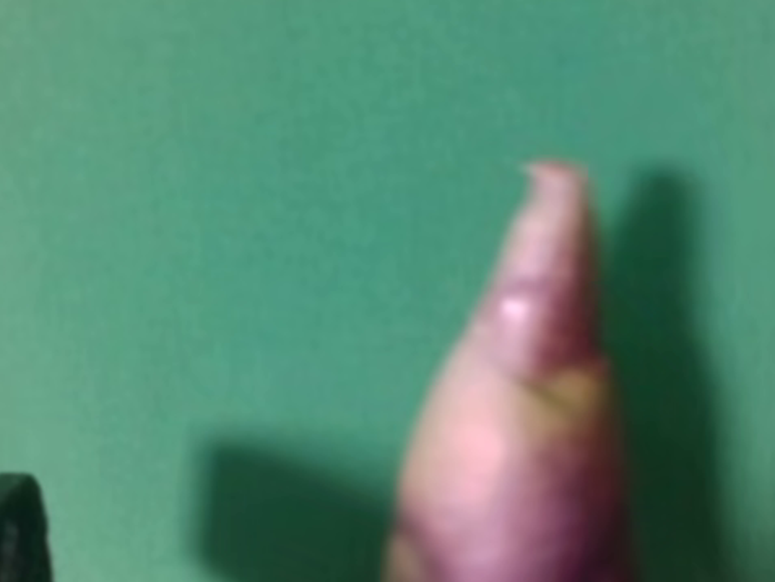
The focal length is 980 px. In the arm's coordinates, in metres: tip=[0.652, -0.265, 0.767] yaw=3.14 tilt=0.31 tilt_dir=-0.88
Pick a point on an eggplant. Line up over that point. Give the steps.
Eggplant: at (519, 451)
Going straight down, the gripper lands at: (420, 500)
Gap right in the image ~ 0.013 m
Gap up in the image ~ 0.012 m
Image right, in the arm's axes = (cos(yaw), sin(yaw)) = (cos(3.14), sin(3.14)) = (-1.000, 0.002)
Image up, in the arm's axes = (-sin(yaw), cos(yaw)) = (-0.002, -1.000)
Move = gap right * image right + gap up * image up = 0.013 * (-1.000, 0.002) + 0.012 * (-0.002, -1.000) = (-0.013, -0.012) m
Goal = tip + move = (0.652, -0.265) + (-0.013, -0.012) = (0.639, -0.277) m
Length of the move = sqrt((-0.013)**2 + (-0.012)**2) = 0.018 m
Lined up before the move (within 0.02 m)? 0.018 < 0.02, so yes
